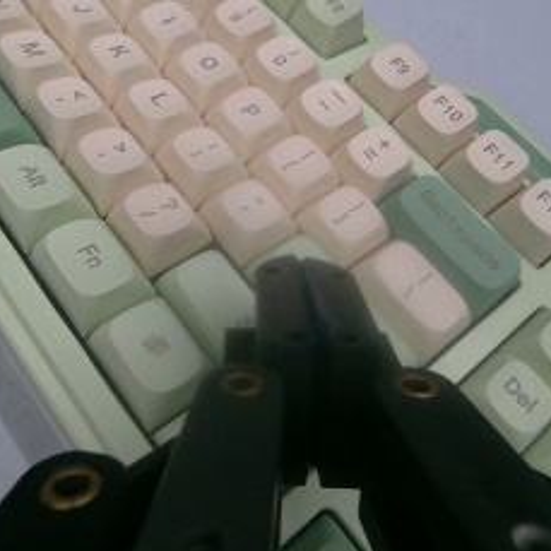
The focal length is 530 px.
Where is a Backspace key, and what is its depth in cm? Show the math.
Position in the image: (451, 241)
Edge pixels: (401, 188), (504, 293)
Apparent size = sqrt((504 - 401)**2 + (293 - 188)**2) = 147 px
Actual size ~ 3.5 cm
Distance = focal length * actual size / apparent size = 530 * 3.5 / 147 = 12.6 cm
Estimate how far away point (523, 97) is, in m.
0.226
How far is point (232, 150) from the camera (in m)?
0.128
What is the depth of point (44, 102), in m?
0.122
